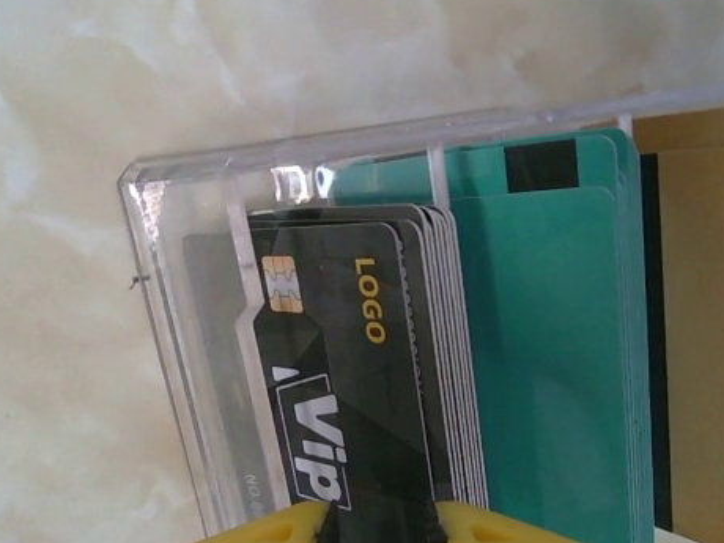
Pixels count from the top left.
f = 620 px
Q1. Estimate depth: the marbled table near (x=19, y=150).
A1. 5.0 inches.

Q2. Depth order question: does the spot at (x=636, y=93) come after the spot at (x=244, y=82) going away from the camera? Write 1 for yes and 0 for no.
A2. 1

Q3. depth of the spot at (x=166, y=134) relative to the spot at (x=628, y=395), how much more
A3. 1.1 inches.

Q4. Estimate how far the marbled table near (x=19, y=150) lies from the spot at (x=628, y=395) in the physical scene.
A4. 5.0 inches.

